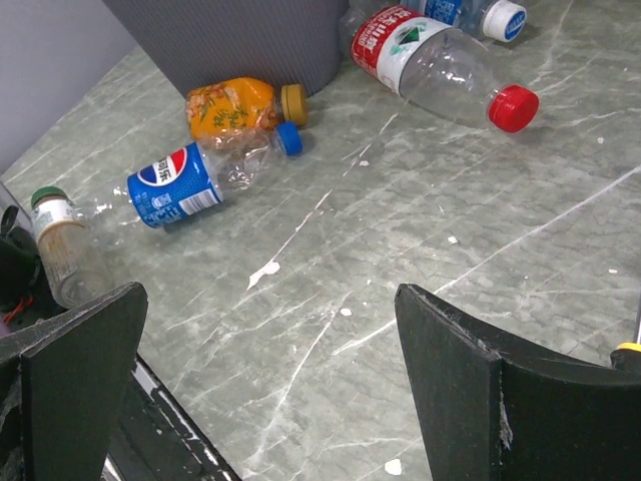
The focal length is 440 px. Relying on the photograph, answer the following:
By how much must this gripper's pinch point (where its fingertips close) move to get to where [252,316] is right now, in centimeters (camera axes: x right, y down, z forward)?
(-3.8, 4.3, 20.1)

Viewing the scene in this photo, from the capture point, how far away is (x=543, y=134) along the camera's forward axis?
0.352 m

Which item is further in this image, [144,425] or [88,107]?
[88,107]

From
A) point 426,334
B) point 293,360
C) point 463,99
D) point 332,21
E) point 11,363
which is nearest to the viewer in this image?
point 11,363

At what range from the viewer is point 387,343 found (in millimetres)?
304

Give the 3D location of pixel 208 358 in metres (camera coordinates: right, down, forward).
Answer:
(-0.090, 0.094, 0.342)

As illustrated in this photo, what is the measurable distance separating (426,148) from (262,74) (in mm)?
183

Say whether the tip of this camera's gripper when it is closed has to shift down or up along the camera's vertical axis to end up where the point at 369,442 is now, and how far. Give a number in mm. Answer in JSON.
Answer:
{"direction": "down", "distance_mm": 108}

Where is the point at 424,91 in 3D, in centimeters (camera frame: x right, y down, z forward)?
(8.9, -12.9, 38.2)

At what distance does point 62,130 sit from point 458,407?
27.69 inches

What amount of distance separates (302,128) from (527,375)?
15.83 inches

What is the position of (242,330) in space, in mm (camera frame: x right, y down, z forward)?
(-63, 72, 345)

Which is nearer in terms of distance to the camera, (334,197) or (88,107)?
(334,197)

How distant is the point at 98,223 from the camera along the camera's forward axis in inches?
17.78

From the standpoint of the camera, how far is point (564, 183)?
325 mm

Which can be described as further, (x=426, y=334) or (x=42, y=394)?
(x=426, y=334)

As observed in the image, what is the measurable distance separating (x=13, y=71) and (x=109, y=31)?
157mm

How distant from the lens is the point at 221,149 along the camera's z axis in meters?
0.415

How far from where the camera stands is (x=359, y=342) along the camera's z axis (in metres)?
0.310

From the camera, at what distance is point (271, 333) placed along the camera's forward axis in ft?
1.101

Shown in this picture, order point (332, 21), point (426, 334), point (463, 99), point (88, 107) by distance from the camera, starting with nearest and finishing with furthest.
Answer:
1. point (426, 334)
2. point (463, 99)
3. point (332, 21)
4. point (88, 107)

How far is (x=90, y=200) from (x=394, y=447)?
1.291 ft

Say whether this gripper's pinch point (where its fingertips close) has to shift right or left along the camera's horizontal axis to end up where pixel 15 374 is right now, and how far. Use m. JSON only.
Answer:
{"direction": "left", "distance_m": 0.039}

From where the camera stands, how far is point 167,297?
38.8 centimetres

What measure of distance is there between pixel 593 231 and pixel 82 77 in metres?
0.713

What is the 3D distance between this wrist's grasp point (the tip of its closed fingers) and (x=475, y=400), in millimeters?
78

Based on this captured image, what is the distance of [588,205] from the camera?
1.020 feet
